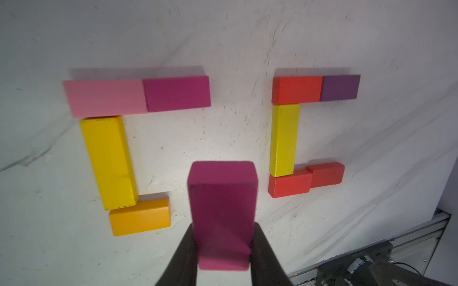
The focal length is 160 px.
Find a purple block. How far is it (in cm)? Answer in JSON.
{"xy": [339, 88], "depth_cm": 20.4}
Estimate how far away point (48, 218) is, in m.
0.169
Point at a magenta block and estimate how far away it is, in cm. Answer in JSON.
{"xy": [221, 183], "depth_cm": 6.3}
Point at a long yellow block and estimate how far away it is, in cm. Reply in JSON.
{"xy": [104, 134], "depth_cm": 14.8}
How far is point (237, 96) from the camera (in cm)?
18.6
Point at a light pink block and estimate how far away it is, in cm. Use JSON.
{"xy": [97, 98], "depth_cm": 13.9}
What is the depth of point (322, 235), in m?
0.303
